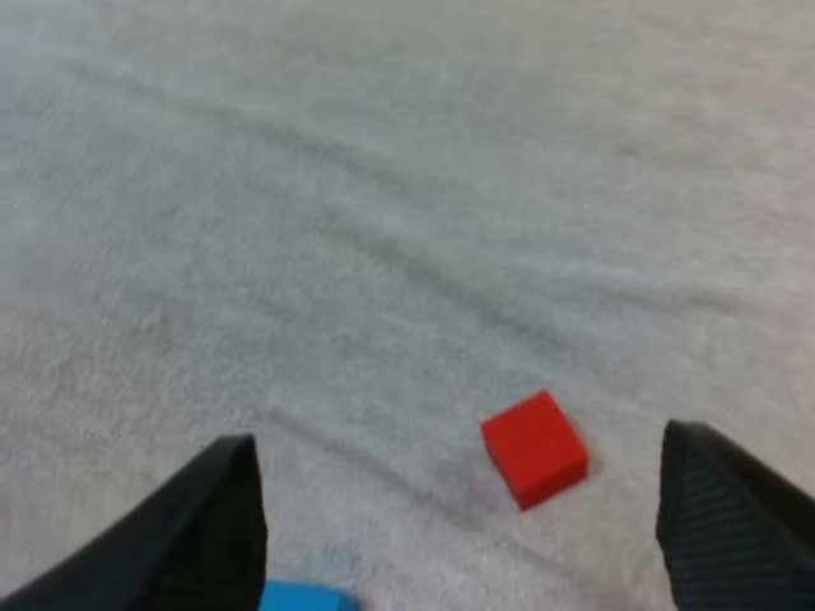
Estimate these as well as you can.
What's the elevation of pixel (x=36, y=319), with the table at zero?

0.0 centimetres

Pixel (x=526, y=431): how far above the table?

3.5 centimetres

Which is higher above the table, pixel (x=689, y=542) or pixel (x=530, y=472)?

pixel (x=689, y=542)

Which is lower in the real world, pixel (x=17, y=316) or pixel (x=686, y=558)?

pixel (x=17, y=316)

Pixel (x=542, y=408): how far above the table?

3.5 centimetres

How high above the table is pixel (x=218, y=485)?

30.1 centimetres

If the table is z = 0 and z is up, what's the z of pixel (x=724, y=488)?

29.3 centimetres

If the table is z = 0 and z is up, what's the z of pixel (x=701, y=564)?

28.3 centimetres

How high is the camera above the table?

39.1 centimetres

